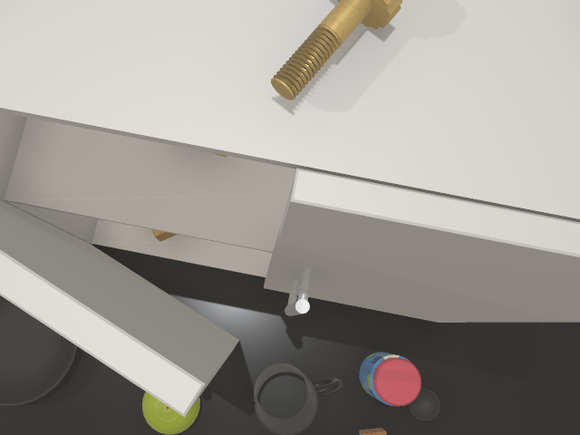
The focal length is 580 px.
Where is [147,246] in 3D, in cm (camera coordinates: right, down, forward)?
(-19.8, 3.9, 79.6)

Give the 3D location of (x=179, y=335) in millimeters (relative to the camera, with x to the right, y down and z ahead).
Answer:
(-63, 68, 331)

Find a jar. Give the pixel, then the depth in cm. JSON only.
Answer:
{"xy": [390, 379], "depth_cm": 69.6}

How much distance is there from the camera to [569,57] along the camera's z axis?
0.813 feet

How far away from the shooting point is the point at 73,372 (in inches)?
30.14

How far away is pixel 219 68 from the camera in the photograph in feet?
0.778

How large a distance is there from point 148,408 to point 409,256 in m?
0.513

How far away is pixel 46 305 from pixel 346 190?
124 mm

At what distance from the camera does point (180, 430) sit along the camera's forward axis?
0.715 metres

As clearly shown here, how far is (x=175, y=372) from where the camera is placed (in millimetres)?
215

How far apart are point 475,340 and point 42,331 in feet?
1.934

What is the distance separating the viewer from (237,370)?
780 millimetres

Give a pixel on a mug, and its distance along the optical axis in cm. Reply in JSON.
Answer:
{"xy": [288, 398], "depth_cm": 77.4}

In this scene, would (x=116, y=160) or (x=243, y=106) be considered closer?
(x=243, y=106)

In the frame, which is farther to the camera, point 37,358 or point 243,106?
point 37,358

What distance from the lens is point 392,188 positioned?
23.3cm

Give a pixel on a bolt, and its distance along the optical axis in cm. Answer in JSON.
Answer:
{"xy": [330, 41], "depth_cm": 22.2}

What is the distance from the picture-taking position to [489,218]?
23.3cm

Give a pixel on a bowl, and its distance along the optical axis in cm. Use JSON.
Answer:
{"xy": [4, 351], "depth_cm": 76.1}

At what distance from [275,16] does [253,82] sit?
3.1 centimetres
